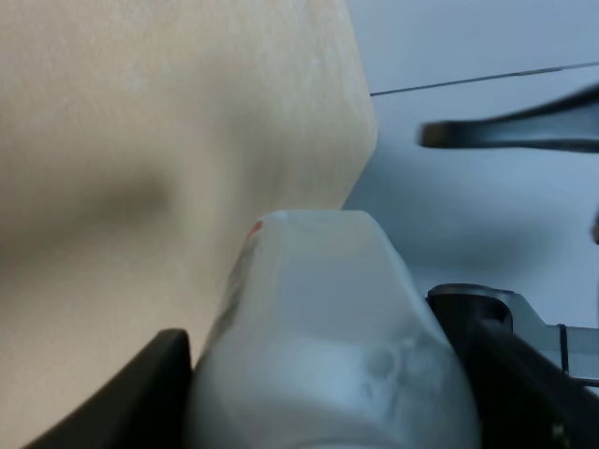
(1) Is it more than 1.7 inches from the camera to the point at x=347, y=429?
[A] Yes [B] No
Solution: [A]
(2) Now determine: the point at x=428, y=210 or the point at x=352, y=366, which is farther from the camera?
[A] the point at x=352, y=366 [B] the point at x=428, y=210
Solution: [B]
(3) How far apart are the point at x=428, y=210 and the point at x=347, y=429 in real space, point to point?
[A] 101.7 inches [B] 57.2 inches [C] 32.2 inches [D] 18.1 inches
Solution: [D]
